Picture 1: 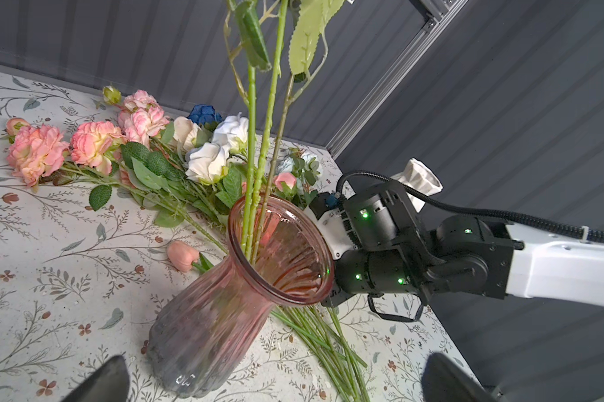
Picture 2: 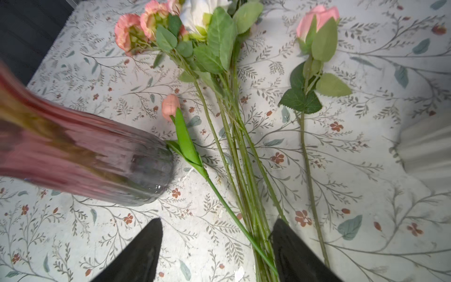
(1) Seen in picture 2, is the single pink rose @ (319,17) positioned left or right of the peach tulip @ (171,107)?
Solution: right
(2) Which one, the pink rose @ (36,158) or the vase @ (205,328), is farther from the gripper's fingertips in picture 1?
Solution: pink rose
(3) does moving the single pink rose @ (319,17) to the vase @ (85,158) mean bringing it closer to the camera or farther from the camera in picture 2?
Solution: closer
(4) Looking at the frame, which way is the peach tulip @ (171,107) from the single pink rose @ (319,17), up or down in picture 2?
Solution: down
